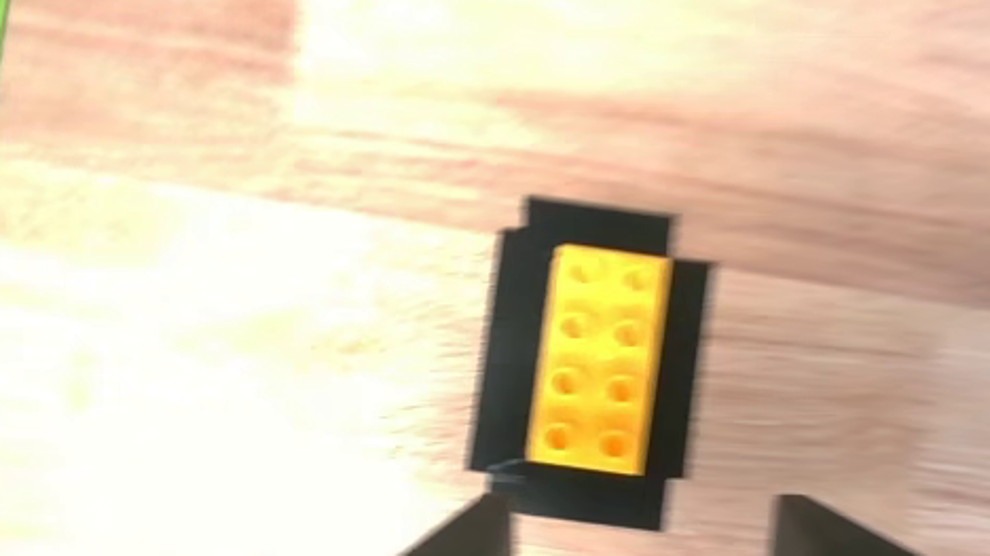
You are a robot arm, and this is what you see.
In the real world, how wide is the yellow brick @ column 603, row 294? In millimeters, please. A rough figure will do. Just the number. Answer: 35
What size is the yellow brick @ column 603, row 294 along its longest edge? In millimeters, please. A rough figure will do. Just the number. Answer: 66
